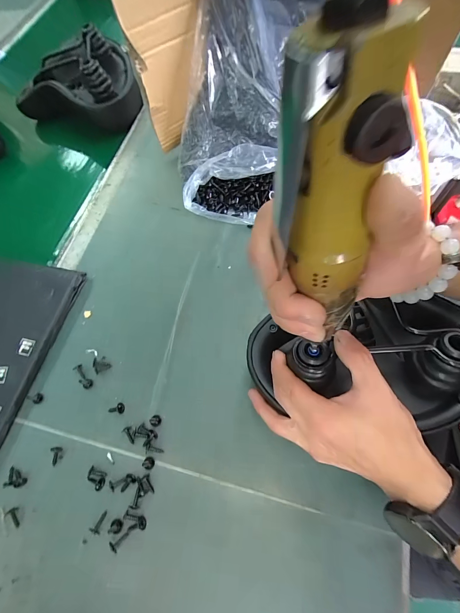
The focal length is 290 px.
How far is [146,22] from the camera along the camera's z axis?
383 mm

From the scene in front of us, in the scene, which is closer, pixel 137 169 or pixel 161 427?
pixel 161 427

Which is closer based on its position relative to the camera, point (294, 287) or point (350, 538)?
point (294, 287)

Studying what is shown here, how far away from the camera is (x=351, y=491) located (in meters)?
0.309

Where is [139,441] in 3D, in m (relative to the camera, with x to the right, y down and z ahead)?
(-0.108, 0.162, 0.348)

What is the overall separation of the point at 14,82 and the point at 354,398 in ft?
4.780

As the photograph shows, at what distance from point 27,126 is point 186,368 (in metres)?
0.949

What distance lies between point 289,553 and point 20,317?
1.443 feet

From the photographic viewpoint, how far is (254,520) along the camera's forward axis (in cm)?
30.9

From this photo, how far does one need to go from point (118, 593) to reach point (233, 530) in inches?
5.06

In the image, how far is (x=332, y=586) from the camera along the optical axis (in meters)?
0.281

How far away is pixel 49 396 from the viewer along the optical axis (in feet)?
1.254

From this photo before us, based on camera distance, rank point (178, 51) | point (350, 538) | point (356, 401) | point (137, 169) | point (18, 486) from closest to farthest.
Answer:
1. point (356, 401)
2. point (350, 538)
3. point (18, 486)
4. point (178, 51)
5. point (137, 169)

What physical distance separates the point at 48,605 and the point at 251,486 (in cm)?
23.3

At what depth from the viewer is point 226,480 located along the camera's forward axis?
32.7 centimetres

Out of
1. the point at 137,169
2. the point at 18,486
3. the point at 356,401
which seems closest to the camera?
the point at 356,401

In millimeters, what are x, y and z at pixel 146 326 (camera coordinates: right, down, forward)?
(-119, 29, 417)

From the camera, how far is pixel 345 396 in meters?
0.250

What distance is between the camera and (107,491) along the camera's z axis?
12.99 inches

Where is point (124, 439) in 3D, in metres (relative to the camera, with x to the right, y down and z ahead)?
(-0.127, 0.161, 0.351)

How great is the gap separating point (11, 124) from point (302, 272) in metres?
1.102

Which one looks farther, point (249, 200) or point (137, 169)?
point (137, 169)

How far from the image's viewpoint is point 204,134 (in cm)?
48.6
